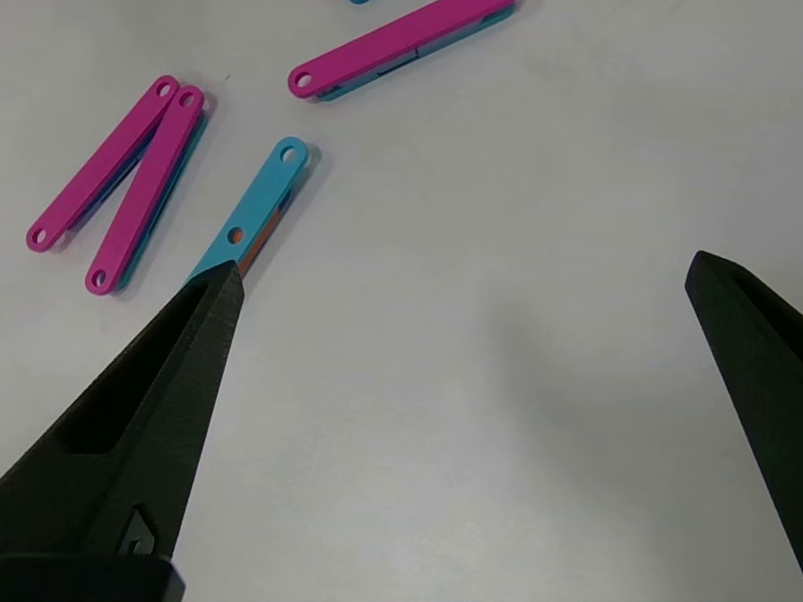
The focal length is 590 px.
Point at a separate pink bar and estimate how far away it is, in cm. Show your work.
Location: (79, 194)
Opposite edges: (32, 249), (176, 80)
Size in the image = sqrt((176 - 32)**2 + (249 - 80)**2) = 222 px
Real size ~ 13.0 cm
Depth = focal length * real size / size in the image = 590 * 13.0 / 222 = 34.5 cm
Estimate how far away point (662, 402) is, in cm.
23.2
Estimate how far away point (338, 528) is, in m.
0.253
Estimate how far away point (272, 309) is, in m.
0.292
